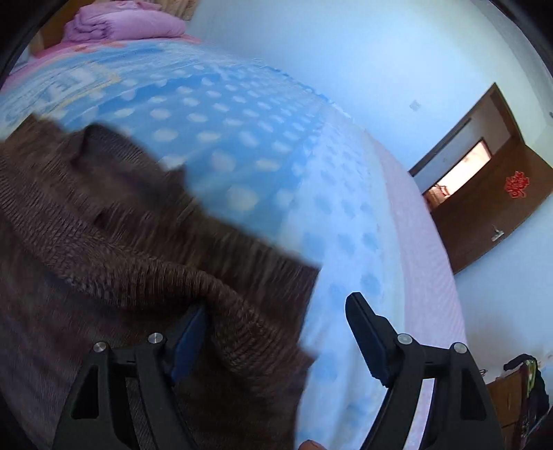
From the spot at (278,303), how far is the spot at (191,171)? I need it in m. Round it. Roughly 0.15 meters.
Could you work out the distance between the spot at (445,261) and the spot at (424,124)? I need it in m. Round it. Just about 1.71 meters.
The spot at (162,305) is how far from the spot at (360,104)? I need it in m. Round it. Estimated: 2.05 meters.
